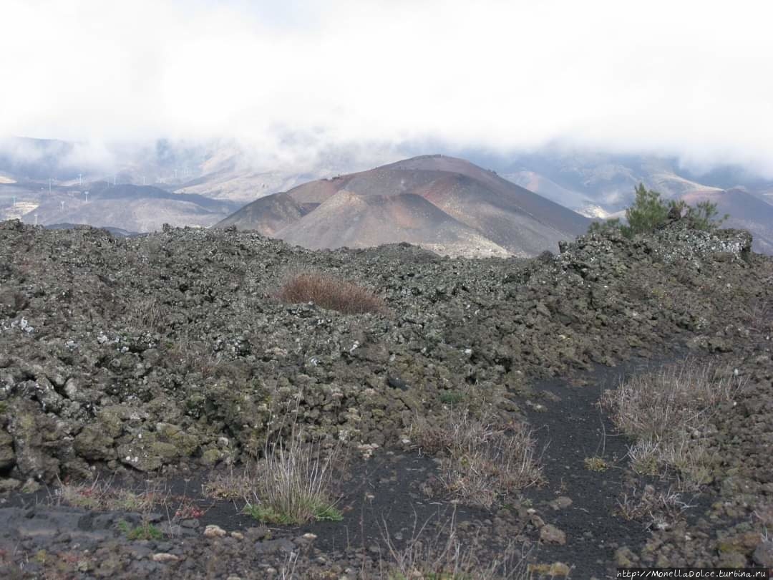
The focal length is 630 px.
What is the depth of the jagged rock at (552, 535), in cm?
425.4
